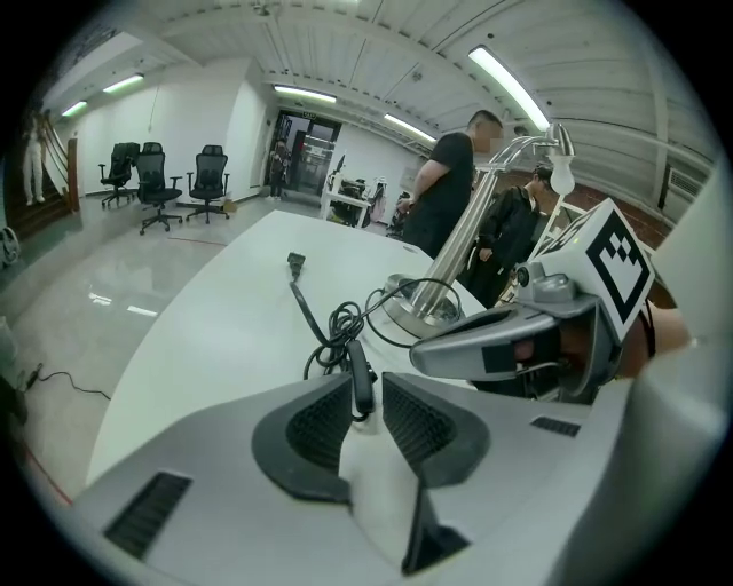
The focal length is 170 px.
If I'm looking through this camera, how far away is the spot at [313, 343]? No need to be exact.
I'd say 17 centimetres.

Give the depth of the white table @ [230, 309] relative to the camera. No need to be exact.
16 centimetres, roughly.

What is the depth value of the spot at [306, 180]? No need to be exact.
It's about 418 centimetres away.

